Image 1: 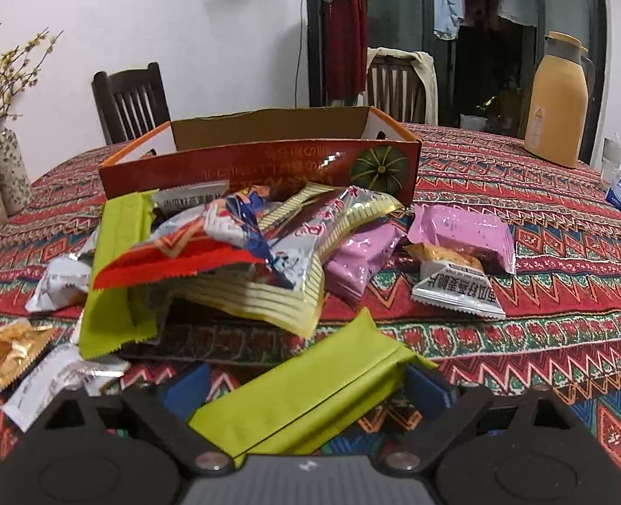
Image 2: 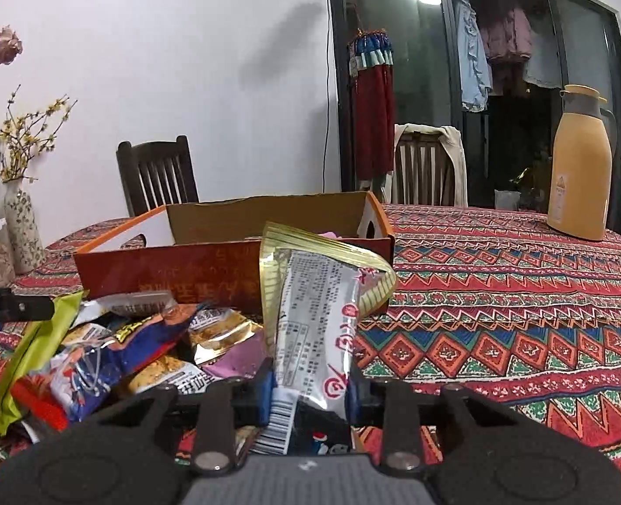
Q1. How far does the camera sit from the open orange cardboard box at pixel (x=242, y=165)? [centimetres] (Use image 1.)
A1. about 29.6 centimetres

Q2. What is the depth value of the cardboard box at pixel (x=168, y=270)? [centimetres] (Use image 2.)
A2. about 28.2 centimetres

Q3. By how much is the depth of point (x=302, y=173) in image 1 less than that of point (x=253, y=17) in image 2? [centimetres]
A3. 138.0 centimetres

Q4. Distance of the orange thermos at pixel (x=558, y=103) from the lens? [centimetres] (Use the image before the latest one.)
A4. about 49.3 centimetres

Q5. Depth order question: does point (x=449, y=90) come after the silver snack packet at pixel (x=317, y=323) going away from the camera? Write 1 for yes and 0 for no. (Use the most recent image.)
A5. 1

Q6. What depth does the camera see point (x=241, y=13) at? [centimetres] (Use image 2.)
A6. about 167.4 centimetres

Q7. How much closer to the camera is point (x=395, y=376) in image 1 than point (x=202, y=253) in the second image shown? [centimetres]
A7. 12.5 centimetres

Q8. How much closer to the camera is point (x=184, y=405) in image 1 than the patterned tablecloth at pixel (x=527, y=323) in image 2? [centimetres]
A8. 14.8 centimetres

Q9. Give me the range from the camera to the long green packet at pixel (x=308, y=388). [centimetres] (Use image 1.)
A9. about 13.1 centimetres

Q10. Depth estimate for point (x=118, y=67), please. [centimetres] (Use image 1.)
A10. about 86.1 centimetres

